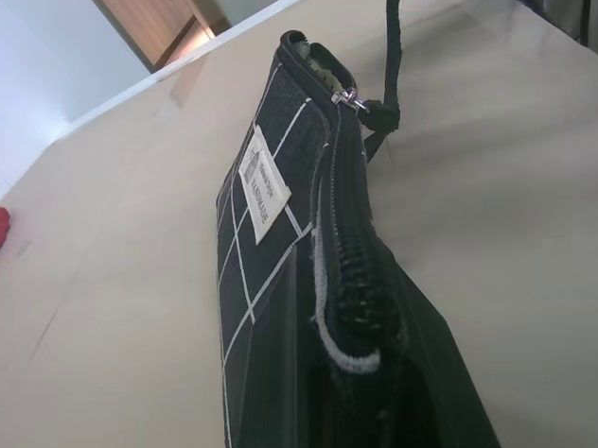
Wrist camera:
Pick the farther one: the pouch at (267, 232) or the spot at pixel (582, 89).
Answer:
the spot at pixel (582, 89)
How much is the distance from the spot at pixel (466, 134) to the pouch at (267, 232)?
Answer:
124 mm
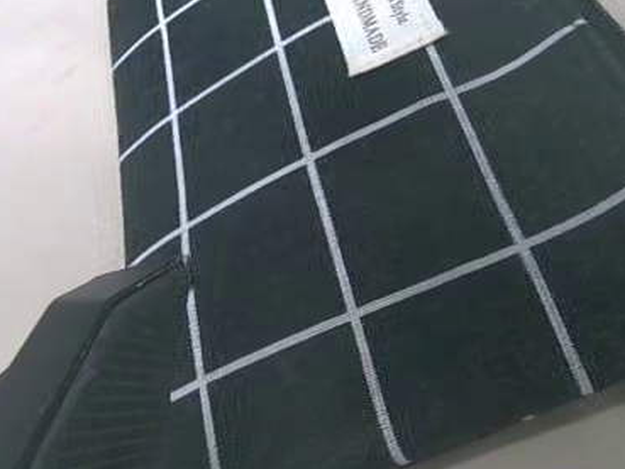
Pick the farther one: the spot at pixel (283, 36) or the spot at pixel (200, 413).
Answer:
the spot at pixel (283, 36)
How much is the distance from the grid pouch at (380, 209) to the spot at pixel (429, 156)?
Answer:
14 mm
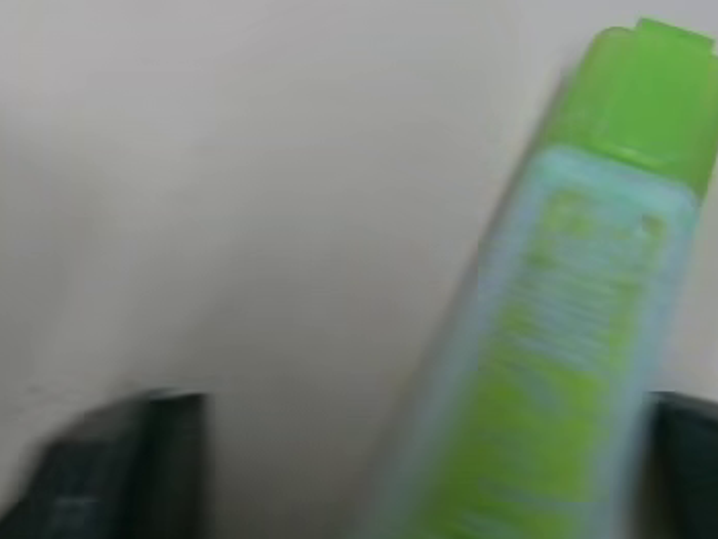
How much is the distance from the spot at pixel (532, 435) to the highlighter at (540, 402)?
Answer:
5 mm
